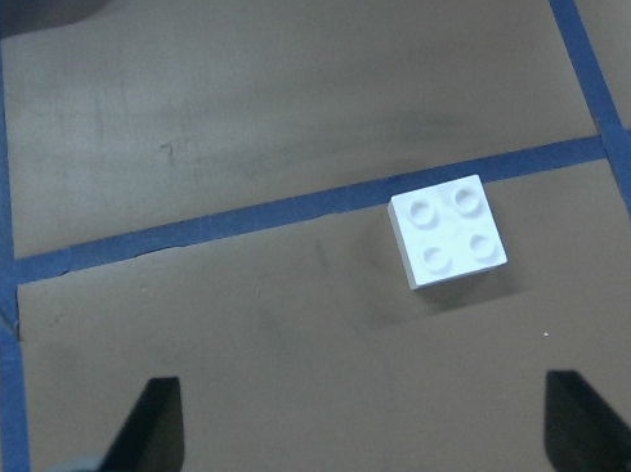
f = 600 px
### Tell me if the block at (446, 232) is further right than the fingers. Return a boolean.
true

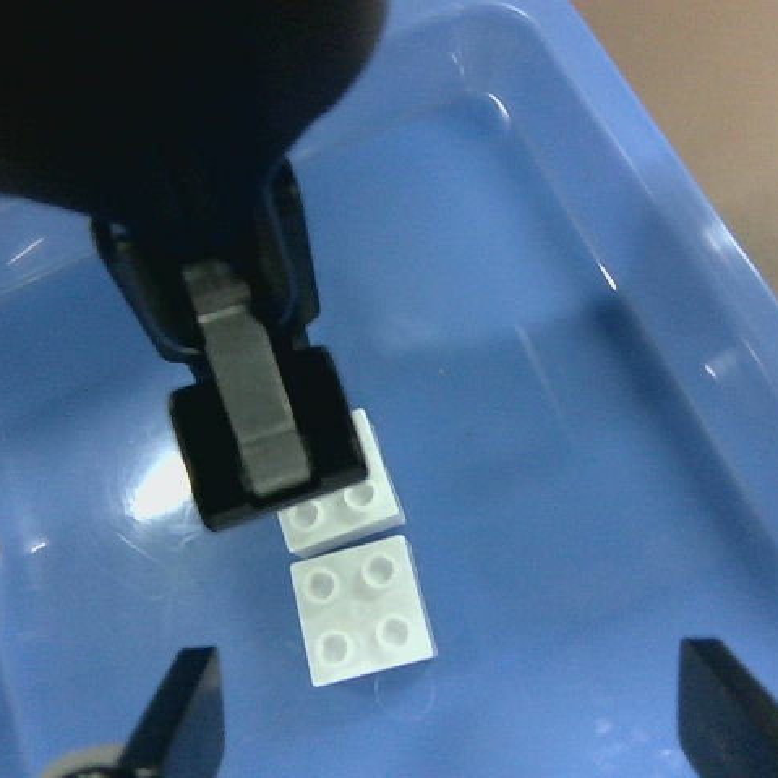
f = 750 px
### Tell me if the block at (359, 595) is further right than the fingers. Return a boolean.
false

